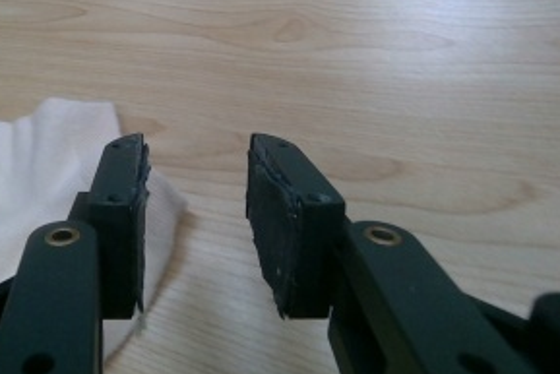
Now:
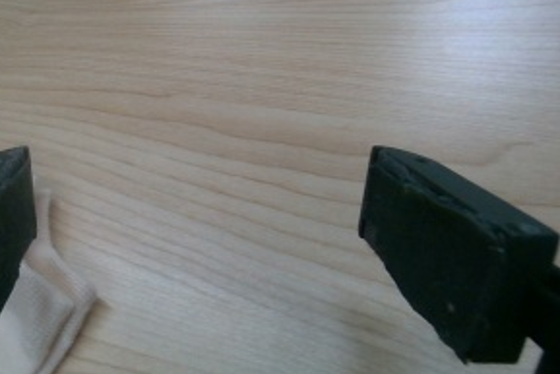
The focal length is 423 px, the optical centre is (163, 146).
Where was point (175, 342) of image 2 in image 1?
out of view
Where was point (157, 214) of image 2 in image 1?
out of view
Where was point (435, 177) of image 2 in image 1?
on the gripper
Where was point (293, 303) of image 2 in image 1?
out of view
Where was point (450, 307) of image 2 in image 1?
on the gripper
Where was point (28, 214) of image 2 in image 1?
on the gripper
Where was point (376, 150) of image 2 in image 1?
on the gripper
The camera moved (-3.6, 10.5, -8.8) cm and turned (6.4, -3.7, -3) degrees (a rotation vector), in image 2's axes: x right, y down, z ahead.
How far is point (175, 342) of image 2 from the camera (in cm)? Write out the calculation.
In image 1: out of view, so can't triangulate
Depth by eye ~ 12.7 cm
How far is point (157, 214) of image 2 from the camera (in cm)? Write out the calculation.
In image 1: out of view, so can't triangulate
Depth by eye ~ 16.0 cm
